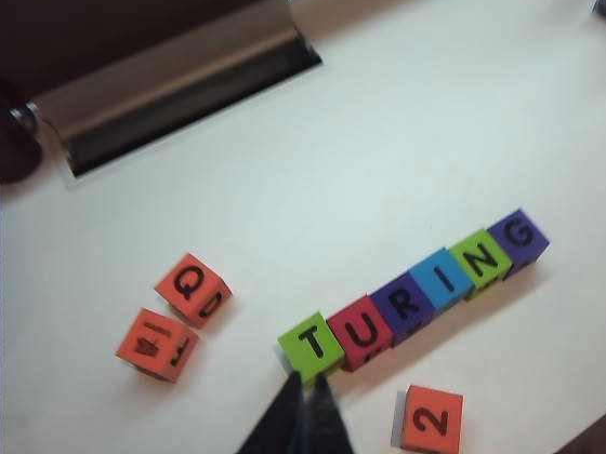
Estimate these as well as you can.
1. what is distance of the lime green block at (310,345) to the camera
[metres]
around 0.486 metres
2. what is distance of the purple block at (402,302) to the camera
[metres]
around 0.504 metres
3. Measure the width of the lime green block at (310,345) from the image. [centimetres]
around 5.0 centimetres
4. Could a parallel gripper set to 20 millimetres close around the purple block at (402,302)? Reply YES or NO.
NO
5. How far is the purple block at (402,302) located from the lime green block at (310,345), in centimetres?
around 10.2 centimetres
